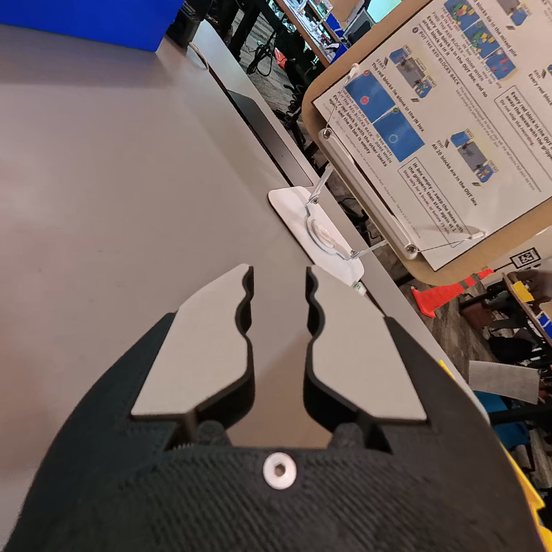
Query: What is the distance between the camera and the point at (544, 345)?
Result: 356.3 centimeters.
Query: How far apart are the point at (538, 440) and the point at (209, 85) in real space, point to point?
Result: 482.1 centimeters.
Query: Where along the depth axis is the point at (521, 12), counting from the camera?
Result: 33.0 centimeters.
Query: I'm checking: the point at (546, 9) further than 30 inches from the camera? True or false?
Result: False.
